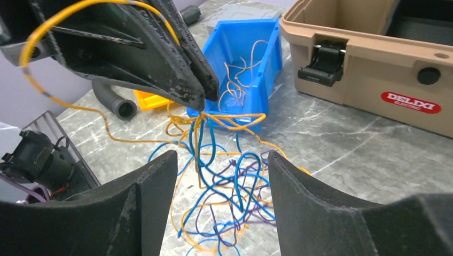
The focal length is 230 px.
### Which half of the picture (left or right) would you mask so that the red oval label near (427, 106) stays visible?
left

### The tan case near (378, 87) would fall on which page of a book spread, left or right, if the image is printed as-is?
right

